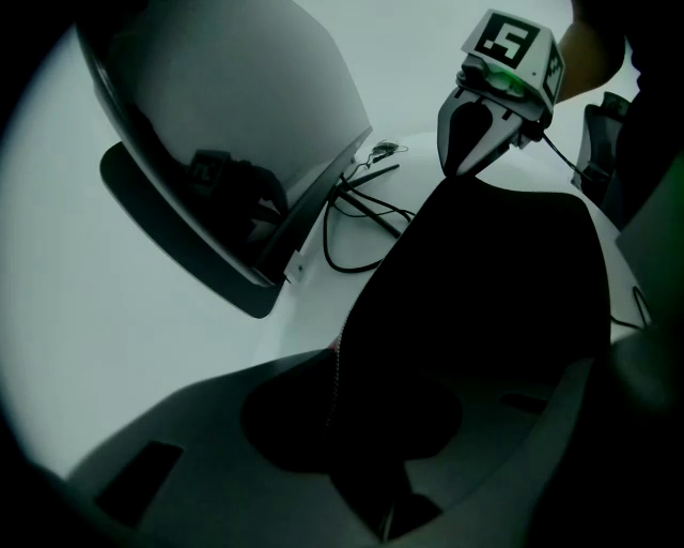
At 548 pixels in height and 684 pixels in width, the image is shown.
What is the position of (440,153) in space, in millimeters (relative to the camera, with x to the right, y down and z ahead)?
(115, -141, 150)

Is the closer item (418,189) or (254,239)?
(254,239)

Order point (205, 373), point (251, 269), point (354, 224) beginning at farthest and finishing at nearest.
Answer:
point (354, 224)
point (205, 373)
point (251, 269)

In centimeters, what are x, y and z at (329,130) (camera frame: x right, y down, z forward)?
(-1.9, -18.4, 16.9)

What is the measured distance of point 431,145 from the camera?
0.473 meters

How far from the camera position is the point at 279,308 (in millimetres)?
224

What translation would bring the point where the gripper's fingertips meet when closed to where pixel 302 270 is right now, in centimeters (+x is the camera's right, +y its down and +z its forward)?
(-7.4, -5.6, 14.3)

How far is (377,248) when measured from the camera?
0.737 ft

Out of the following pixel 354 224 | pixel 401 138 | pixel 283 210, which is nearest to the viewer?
pixel 283 210

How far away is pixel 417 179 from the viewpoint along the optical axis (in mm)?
320

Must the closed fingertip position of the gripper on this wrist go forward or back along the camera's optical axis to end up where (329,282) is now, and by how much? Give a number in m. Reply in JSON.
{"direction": "forward", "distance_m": 0.110}

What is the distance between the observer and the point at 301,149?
0.119 metres

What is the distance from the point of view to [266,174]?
0.086 m

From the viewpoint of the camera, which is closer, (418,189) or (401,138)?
(418,189)

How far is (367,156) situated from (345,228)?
505 mm

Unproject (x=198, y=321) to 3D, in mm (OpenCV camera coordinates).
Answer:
(-198, 68, 171)

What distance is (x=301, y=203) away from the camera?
0.373 feet

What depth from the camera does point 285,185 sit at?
0.101 m

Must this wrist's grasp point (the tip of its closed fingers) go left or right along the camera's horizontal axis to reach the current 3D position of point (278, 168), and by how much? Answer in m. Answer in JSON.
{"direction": "left", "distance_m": 0.053}

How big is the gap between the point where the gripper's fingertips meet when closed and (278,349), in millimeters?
122

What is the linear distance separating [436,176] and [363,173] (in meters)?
0.231

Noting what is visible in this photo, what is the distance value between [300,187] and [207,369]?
0.263 m

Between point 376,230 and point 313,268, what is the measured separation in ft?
0.382

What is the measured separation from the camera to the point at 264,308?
19.1 cm

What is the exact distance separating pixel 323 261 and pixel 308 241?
0.262 feet

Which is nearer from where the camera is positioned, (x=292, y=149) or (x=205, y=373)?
(x=292, y=149)

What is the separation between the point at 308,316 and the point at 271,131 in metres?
0.191
